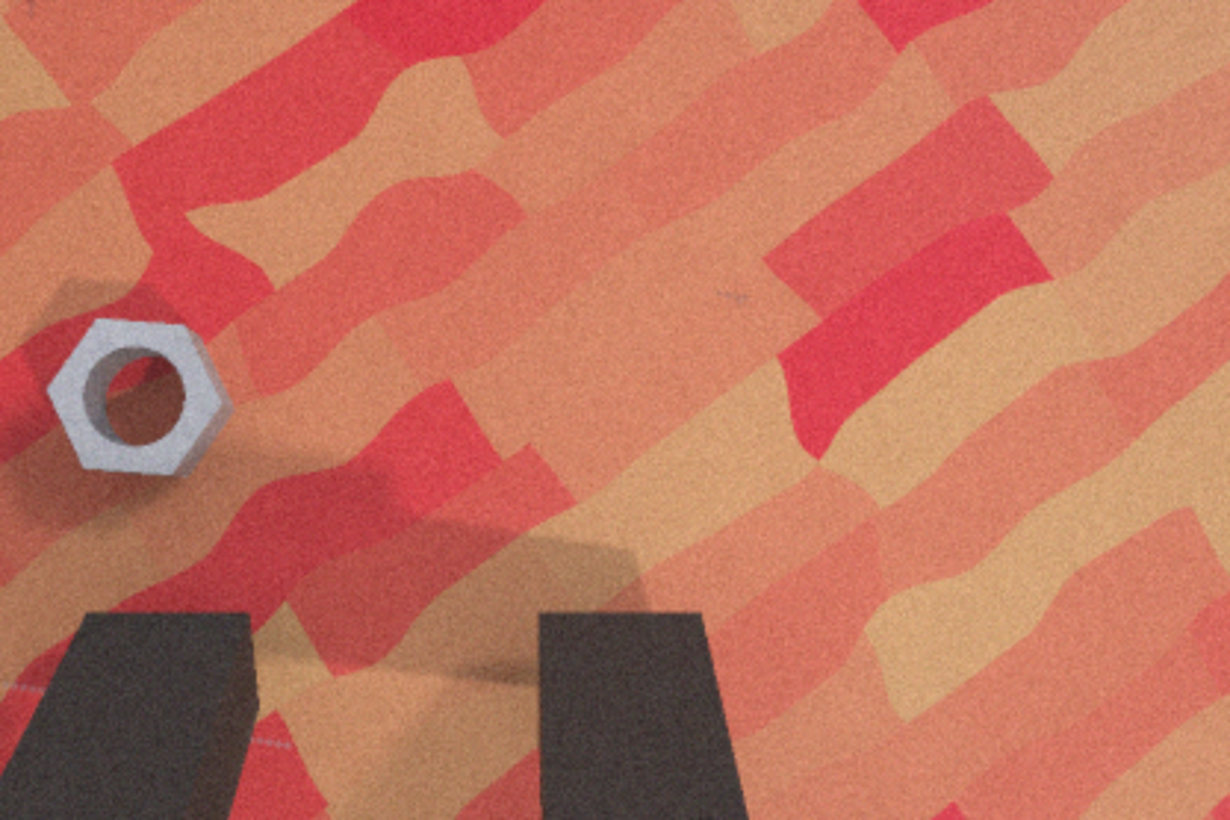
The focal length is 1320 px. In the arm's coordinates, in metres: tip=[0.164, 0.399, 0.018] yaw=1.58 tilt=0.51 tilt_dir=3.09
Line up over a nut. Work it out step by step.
Nut: at (95, 379)
Going straight down, the gripper lands at: (399, 649)
Offset right in the image ≈ -0.026 m
Offset up in the image ≈ 0.024 m
Image right, in the arm's axes = (cos(yaw), sin(yaw)) = (cos(1.58), sin(1.58)) = (-0.009, 1.000)
Image up, in the arm's axes = (-sin(yaw), cos(yaw)) = (-1.000, -0.009)
Move = offset right · image right + offset up · image up = -0.026 · (-0.009, 1.000) + 0.024 · (-1.000, -0.009) = (-0.024, -0.026) m
New position = tip + move = (0.164, 0.399) + (-0.024, -0.026) = (0.140, 0.373) m
Length of the move = √((-0.024)² + (-0.026)²) = 0.035 m
Already lined up (within 0.02 m)? 0.035 ≥ 0.02, so no
